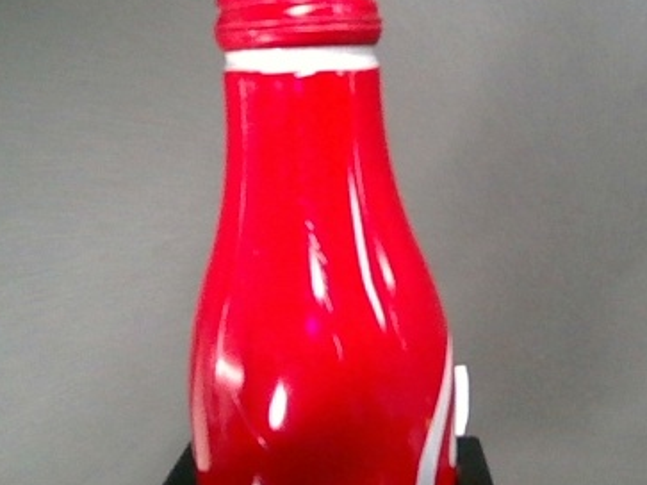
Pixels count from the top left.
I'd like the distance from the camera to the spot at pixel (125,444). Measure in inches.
11.1 inches
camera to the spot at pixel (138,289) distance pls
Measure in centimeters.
27.0 centimeters
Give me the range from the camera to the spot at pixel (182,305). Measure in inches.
10.6 inches
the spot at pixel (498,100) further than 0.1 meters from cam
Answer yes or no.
yes
